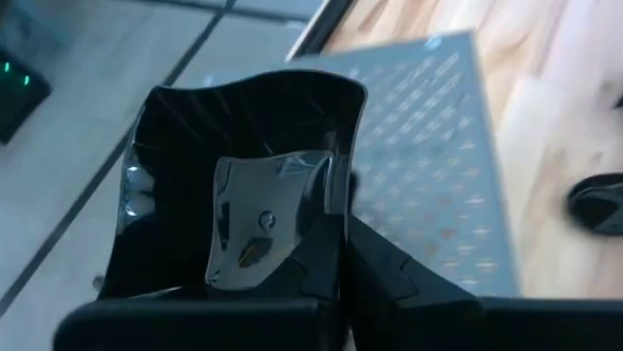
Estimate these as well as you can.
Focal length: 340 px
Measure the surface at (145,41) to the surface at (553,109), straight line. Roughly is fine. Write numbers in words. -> two thousand four hundred thirty-six millimetres
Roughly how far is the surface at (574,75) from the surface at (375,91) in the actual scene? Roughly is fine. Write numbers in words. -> two hundred forty-five millimetres
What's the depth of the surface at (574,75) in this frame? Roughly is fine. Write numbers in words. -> three hundred thirty-one millimetres
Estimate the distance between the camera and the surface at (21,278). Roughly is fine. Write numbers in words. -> one thousand six hundred seven millimetres
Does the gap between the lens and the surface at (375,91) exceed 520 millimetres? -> no
